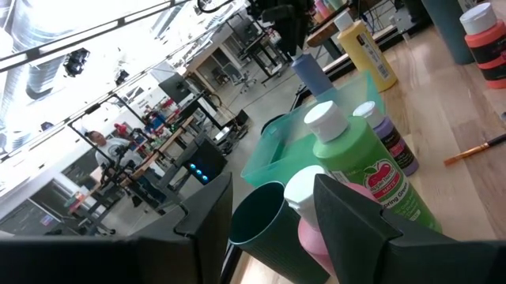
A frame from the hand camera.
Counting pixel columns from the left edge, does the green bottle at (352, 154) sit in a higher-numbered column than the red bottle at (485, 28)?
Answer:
No.
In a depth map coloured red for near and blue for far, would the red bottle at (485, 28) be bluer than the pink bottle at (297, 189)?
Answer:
Yes.
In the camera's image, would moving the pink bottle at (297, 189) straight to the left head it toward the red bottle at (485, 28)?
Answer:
No.
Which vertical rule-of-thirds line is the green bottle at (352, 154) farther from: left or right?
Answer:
Left.
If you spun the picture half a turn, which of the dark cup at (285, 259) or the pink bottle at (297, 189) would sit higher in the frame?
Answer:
The dark cup.
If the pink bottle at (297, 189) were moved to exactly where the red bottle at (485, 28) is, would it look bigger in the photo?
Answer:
No.
